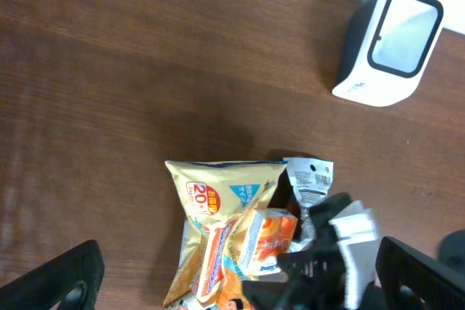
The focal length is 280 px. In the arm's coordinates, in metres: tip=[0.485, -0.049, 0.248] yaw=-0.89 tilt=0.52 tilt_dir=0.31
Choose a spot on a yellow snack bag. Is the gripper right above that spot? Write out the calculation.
Yellow snack bag: at (226, 188)
Where the gripper would land: (202, 194)
Error right in the image: about 0.025 m
Error up in the image: about 0.005 m
Image right, in the arm's axes = (cos(yaw), sin(yaw)) = (cos(-0.89), sin(-0.89)) = (0.629, -0.777)
Image up, in the arm's axes = (-sin(yaw), cos(yaw)) = (0.777, 0.629)
Move = error right * image right + error up * image up = 0.025 * (0.629, -0.777) + 0.005 * (0.777, 0.629) = (0.020, -0.016) m
Goal = tip + move = (0.485, -0.049) + (0.020, -0.016) = (0.505, -0.065) m
Distance to move = sqrt(0.020^2 + (-0.016)^2) = 0.026 m
Lined up (within 0.02 m)? 0.026 >= 0.02, so no
